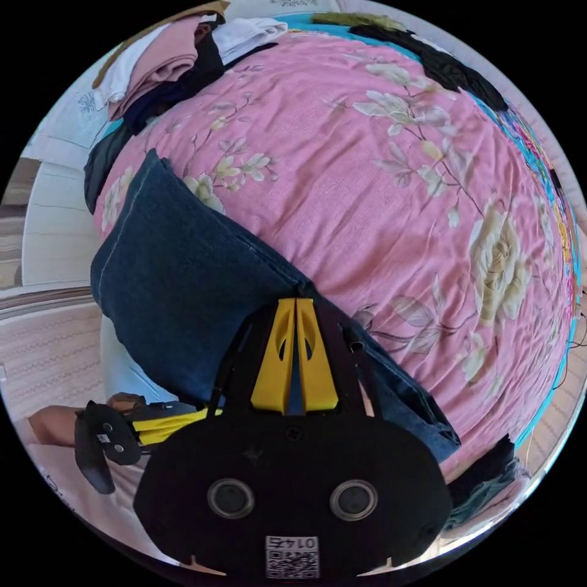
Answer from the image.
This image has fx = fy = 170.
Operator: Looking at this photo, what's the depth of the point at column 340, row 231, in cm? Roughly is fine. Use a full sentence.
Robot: Relative to the camera, the point at column 340, row 231 sits at a depth of 16 centimetres.
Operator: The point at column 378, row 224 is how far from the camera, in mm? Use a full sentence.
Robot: From where the picture was taken, the point at column 378, row 224 is about 158 millimetres away.
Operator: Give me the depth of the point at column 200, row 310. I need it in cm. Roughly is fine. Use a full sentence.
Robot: The point at column 200, row 310 has a depth from the camera of 17 centimetres.
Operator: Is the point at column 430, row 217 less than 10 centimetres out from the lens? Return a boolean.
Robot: false
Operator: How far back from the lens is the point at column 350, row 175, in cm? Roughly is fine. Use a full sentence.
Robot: The distance between the lens and the point at column 350, row 175 is 15 centimetres.
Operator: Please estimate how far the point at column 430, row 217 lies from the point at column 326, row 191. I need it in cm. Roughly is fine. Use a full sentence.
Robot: Between the point at column 430, row 217 and the point at column 326, row 191, the distance is 13 centimetres.
